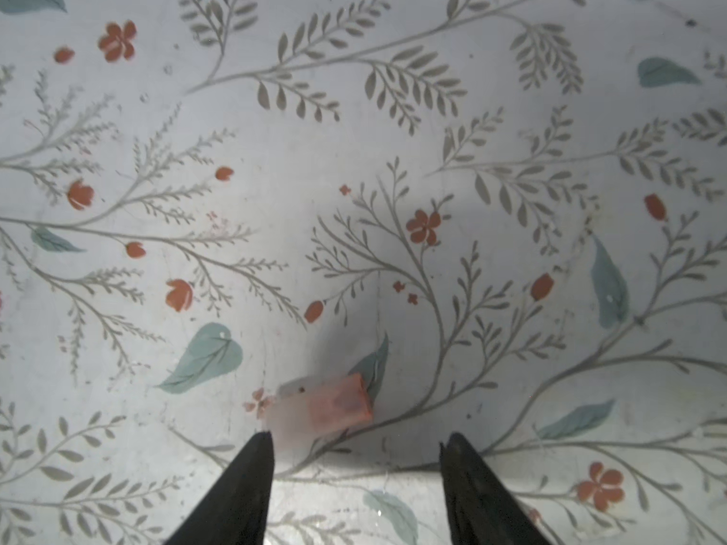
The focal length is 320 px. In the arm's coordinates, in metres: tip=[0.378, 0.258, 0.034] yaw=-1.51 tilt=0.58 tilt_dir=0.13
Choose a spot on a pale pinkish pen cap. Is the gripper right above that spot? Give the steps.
Pale pinkish pen cap: pixel (332, 407)
Where the gripper would land: (366, 427)
Offset right in the picture ≈ -0.012 m
Offset up in the picture ≈ 0.006 m
Picture right, in the arm's axes = (cos(yaw), sin(yaw)) = (cos(-1.51), sin(-1.51)) = (0.061, -0.998)
Picture up, in the arm's axes = (-sin(yaw), cos(yaw)) = (0.998, 0.061)
Move = offset right * picture right + offset up * picture up = -0.012 * (0.061, -0.998) + 0.006 * (0.998, 0.061) = (0.005, 0.012) m
New position = tip + move = (0.378, 0.258) + (0.005, 0.012) = (0.383, 0.270) m
Length of the move = sqrt(0.005^2 + 0.012^2) = 0.013 m
Lined up (within 0.02 m)? 0.013 < 0.02, so yes
